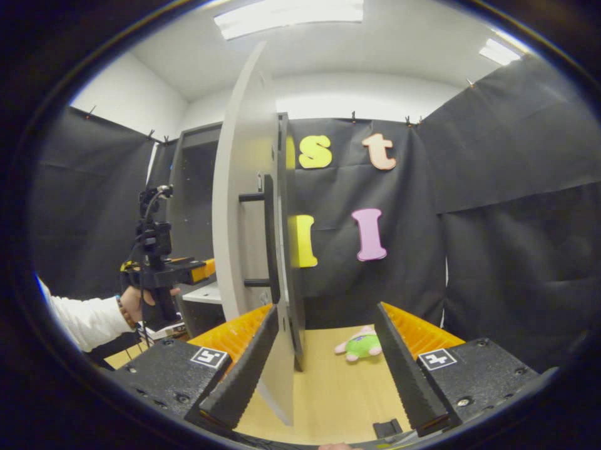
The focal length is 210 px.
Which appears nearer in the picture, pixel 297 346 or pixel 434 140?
pixel 297 346

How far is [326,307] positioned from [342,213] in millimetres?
579

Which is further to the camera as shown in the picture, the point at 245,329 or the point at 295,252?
the point at 295,252

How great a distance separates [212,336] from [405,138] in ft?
4.273

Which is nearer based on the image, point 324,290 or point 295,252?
point 295,252

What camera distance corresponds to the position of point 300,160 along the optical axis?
44.10 inches

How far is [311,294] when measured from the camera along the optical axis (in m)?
1.004

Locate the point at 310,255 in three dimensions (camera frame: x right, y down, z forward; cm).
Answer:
(5.2, 18.2, 103.1)

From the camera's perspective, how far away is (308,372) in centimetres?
51.6

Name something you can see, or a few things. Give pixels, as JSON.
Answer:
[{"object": "opened cabinet door", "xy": [246, 205]}]

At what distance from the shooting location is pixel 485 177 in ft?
1.826

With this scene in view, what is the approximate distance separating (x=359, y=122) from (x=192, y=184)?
1040 mm

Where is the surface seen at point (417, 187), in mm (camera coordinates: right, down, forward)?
(632, -237, 950)

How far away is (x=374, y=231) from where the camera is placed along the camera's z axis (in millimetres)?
974

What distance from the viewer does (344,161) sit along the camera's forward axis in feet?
3.517

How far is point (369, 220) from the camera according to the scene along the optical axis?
0.988 meters

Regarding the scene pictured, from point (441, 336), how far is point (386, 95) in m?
1.632

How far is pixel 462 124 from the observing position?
1.969 feet
